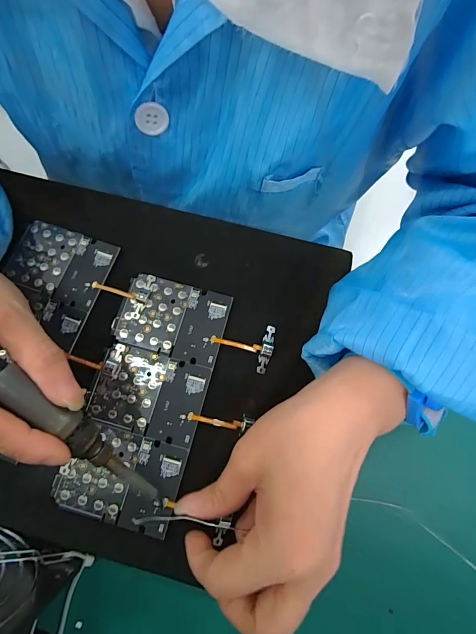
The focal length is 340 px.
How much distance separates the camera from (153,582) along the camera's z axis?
0.223 meters

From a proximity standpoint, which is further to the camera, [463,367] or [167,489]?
[167,489]

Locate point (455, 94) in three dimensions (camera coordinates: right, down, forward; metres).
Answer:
(0.102, -0.105, 0.160)

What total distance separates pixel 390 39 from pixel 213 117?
0.323 feet

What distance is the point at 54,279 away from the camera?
0.260 m

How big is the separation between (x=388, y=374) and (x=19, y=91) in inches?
10.84

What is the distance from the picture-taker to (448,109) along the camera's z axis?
166 millimetres

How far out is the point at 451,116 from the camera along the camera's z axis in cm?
16.7

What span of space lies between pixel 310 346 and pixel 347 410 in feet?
0.155

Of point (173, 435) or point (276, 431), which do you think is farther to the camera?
point (173, 435)

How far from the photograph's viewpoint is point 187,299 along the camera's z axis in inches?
10.07

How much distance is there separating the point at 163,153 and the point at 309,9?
0.394 feet

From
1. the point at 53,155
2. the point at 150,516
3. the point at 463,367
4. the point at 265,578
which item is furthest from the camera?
the point at 53,155

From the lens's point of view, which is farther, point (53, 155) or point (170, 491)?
point (53, 155)

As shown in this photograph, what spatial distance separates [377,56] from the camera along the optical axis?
0.143 m

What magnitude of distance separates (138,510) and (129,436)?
0.046m

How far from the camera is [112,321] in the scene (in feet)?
0.827

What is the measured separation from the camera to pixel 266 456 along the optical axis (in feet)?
0.568

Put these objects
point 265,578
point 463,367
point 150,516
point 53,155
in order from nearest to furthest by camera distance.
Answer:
point 265,578, point 463,367, point 150,516, point 53,155

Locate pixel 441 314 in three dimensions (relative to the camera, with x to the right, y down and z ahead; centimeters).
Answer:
(10.9, -0.1, 18.3)

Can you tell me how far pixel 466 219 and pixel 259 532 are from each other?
0.216 metres

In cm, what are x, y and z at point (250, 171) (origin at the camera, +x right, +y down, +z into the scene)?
(0.8, -9.2, 21.6)

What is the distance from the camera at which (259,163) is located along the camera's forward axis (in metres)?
0.210
